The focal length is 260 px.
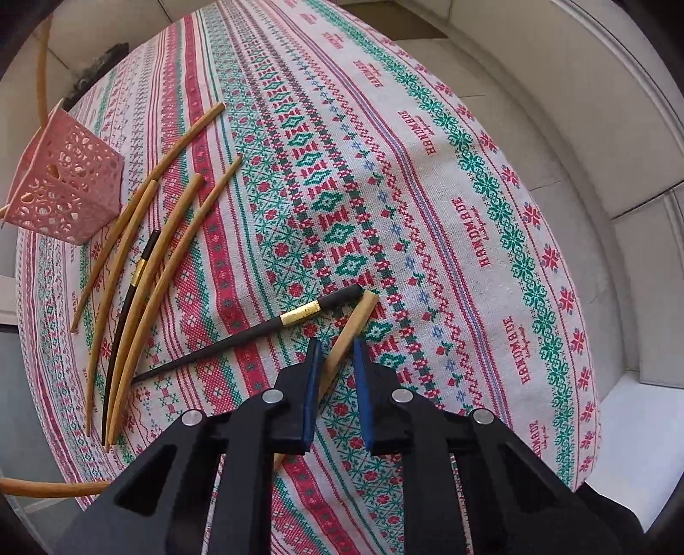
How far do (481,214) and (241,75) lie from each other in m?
0.221

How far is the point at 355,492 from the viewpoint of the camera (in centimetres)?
11.6

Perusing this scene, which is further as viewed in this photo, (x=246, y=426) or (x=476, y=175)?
(x=476, y=175)

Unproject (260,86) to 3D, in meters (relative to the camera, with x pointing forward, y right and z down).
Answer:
(0.161, -0.062, -0.158)

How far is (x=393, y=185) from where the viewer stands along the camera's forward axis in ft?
0.450

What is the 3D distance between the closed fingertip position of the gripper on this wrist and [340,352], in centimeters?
0.6

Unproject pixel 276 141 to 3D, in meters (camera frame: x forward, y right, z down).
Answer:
(0.149, -0.039, -0.091)

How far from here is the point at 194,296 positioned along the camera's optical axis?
13.9 centimetres

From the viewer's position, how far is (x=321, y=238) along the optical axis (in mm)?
137

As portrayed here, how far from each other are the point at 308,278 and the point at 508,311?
0.366ft

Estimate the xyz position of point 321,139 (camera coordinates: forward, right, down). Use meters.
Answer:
(0.146, -0.010, -0.089)

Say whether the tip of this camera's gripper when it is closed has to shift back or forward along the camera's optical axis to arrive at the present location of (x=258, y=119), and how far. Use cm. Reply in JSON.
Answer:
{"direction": "forward", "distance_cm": 2.6}

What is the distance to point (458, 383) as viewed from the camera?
0.398ft

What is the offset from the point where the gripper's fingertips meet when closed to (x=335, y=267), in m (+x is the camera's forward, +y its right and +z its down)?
(0.005, -0.002, -0.044)

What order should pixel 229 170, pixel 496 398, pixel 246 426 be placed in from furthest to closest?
1. pixel 229 170
2. pixel 496 398
3. pixel 246 426

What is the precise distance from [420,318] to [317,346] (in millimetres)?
54

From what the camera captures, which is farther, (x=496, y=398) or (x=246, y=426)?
(x=496, y=398)

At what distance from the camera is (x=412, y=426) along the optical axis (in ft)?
0.207

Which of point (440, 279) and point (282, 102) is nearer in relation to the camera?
point (440, 279)

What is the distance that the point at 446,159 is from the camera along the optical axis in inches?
5.40

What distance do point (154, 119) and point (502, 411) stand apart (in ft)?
1.168

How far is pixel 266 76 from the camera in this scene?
163mm

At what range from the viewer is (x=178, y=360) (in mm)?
132

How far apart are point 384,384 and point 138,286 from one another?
0.157 m

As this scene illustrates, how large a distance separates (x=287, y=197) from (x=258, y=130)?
0.204 feet

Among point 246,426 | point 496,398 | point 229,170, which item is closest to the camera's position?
point 246,426

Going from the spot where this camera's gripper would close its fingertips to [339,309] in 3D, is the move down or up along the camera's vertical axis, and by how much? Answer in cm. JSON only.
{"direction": "up", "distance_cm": 2.3}
